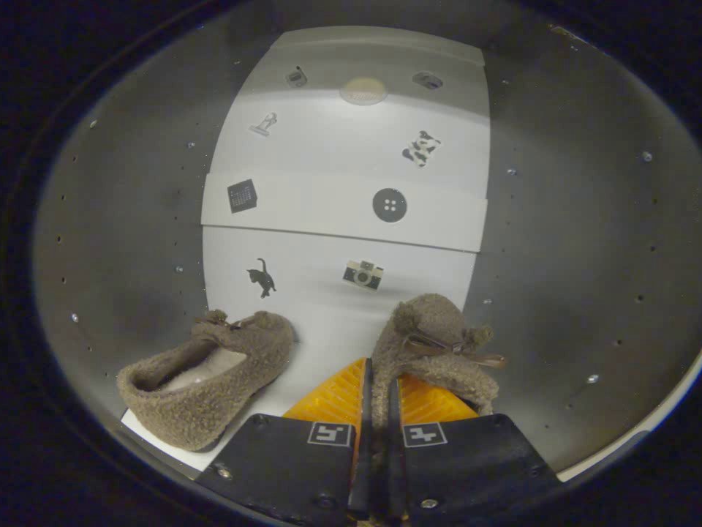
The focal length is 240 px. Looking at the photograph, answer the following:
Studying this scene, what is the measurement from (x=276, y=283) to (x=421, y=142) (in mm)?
255

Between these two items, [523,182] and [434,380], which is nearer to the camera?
[434,380]

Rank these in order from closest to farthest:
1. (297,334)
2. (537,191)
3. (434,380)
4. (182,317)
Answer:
(434,380) → (537,191) → (182,317) → (297,334)

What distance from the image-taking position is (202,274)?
0.885 ft

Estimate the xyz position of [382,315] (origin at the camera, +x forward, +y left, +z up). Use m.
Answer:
(0.280, -0.037, -0.071)

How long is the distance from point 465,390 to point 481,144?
0.989 feet

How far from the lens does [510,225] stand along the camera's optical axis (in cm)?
19.9

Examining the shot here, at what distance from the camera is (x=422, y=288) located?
0.27 meters

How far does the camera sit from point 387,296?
275mm

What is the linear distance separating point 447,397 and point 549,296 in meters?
0.13

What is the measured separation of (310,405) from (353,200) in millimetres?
224

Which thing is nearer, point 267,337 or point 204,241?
point 267,337

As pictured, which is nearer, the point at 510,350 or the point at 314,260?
the point at 510,350

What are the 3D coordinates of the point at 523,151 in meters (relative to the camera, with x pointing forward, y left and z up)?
(0.168, -0.167, 0.133)

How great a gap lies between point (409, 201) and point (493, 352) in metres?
0.21

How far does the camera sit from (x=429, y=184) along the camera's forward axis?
0.25 meters

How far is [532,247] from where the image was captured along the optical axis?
0.17 m

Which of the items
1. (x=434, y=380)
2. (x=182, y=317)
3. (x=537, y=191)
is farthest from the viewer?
(x=182, y=317)

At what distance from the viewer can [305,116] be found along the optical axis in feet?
0.76

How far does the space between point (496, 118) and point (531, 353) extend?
31.0 cm

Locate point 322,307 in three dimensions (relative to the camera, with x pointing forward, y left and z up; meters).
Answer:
(0.279, 0.034, -0.060)

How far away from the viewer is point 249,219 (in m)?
0.26

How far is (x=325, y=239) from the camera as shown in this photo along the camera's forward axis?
0.861 ft
